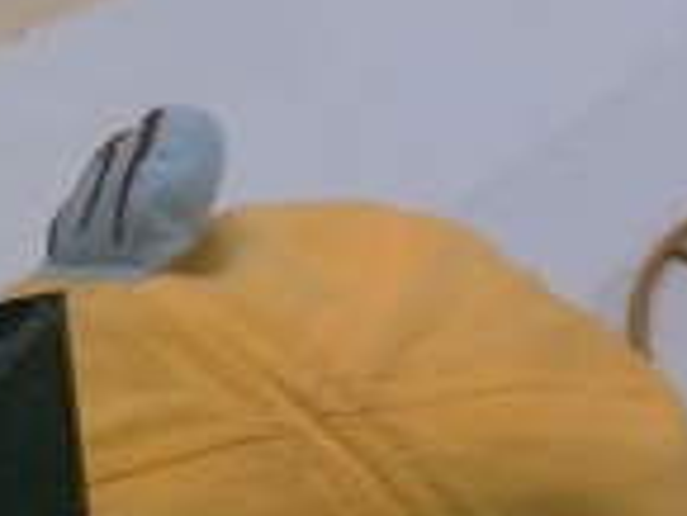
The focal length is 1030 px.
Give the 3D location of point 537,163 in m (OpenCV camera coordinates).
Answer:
(0.069, -0.033, 0.362)

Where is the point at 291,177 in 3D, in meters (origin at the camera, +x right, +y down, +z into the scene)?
(-0.017, -0.027, 0.353)

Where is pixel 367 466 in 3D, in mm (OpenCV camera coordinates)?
(4, 30, 146)

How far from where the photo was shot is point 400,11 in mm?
428

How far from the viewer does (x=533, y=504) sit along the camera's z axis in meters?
0.148

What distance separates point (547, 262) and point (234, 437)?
0.649ft

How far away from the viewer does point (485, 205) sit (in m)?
0.345

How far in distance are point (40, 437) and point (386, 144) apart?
289mm

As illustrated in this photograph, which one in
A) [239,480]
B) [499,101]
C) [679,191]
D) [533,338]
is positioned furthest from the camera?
[499,101]

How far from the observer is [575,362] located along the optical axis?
164 mm

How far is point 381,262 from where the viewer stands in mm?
175

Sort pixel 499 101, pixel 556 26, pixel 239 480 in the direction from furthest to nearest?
pixel 556 26
pixel 499 101
pixel 239 480

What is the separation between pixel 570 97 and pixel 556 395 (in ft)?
0.828

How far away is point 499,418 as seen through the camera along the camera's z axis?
0.152 metres

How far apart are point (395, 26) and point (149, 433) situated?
0.306 meters

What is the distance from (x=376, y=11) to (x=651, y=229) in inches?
6.13

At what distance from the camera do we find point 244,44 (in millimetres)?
408

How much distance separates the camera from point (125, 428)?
0.464ft

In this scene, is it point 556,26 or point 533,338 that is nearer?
point 533,338

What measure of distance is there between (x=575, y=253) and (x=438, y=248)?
0.163 m

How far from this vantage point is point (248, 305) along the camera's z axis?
0.533ft

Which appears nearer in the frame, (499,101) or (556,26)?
(499,101)
